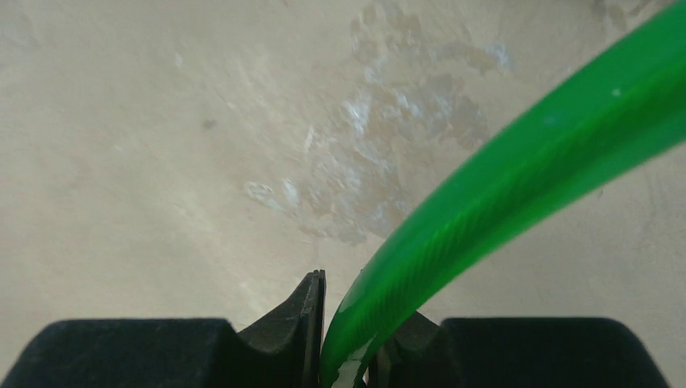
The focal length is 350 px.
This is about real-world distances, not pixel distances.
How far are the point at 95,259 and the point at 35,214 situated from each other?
6.0 cm

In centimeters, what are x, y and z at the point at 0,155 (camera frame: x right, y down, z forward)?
(-27.1, -3.3, 27.0)

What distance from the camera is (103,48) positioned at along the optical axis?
0.856ft

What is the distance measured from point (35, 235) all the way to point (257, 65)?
216 millimetres

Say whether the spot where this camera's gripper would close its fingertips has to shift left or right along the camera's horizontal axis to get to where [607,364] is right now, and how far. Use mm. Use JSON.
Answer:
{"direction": "right", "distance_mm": 25}

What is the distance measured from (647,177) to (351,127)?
197 millimetres

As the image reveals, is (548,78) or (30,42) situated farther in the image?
(30,42)

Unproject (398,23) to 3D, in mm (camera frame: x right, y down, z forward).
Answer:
(34, -121, 241)

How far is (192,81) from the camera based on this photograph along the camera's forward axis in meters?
0.255

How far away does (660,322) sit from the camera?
225 mm

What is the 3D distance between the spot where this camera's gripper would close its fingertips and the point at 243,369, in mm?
117

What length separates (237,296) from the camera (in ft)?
0.826

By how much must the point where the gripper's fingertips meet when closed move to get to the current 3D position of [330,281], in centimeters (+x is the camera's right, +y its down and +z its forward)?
(-1.1, 2.2, 9.9)

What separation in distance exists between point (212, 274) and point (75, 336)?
23.6 centimetres

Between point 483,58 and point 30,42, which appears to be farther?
point 30,42

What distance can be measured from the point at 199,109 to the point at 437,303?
0.217 metres

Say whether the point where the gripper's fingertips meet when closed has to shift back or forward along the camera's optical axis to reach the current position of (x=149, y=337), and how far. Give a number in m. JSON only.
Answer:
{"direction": "back", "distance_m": 0.114}

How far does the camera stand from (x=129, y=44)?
0.259 meters

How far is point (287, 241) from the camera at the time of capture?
248mm

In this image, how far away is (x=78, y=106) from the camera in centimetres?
26.3

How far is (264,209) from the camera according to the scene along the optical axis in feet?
0.819

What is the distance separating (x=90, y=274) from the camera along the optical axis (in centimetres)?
26.3

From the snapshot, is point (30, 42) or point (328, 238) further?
point (30, 42)

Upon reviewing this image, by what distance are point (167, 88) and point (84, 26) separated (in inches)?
3.28

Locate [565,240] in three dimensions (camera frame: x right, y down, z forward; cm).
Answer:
(14.3, 2.8, 23.1)
